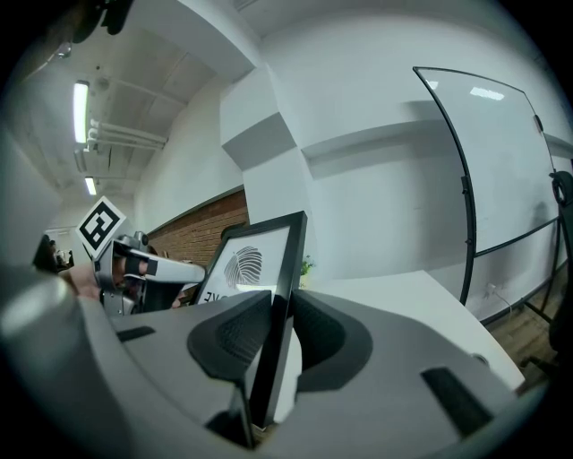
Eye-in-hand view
If you measured straight from the surface at (x=270, y=224) to the surface at (x=200, y=255) with a ruler, what would you get, in centimeters? 174.3 cm.
If you measured straight from the surface at (x=356, y=209) to the surface at (x=326, y=122) with a ruler, what would you get, in centimeters? 52.5 cm.
If you measured straight from the surface at (x=252, y=245) to the surface at (x=189, y=252) with a ruler, what would you get, in centimeters? 200.5 cm.
